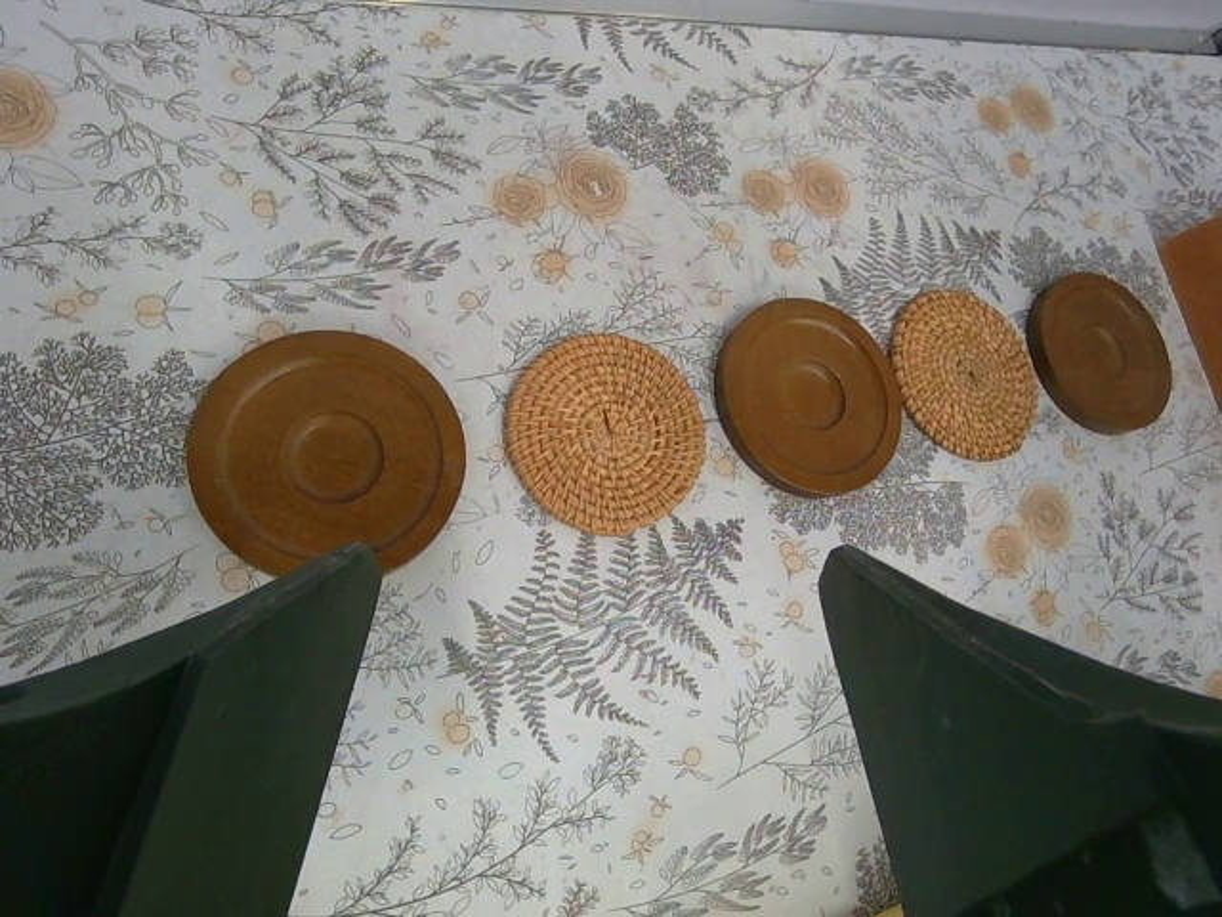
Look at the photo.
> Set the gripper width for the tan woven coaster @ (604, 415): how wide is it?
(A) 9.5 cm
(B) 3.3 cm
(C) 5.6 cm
(A)
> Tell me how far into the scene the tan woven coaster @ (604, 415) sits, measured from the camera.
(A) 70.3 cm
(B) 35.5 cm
(B)
